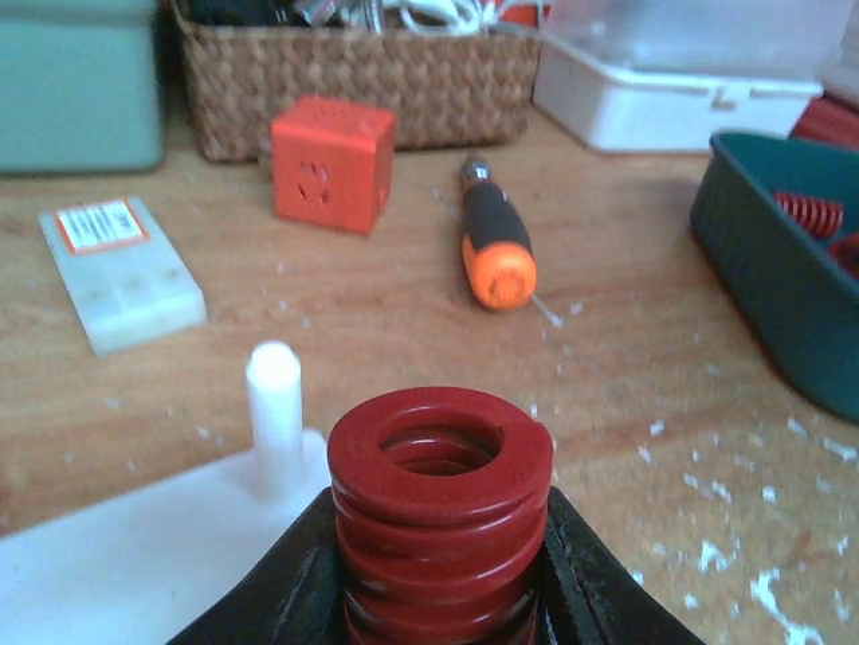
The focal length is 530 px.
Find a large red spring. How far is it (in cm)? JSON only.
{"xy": [466, 520], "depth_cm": 6.4}
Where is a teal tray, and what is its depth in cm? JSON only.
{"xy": [797, 298], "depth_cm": 25.5}
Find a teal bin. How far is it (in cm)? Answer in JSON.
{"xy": [78, 79], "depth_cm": 28.1}
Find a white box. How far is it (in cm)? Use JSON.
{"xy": [619, 108], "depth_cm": 45.7}
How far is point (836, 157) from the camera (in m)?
0.386
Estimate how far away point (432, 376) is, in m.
0.238
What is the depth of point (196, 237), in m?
0.294
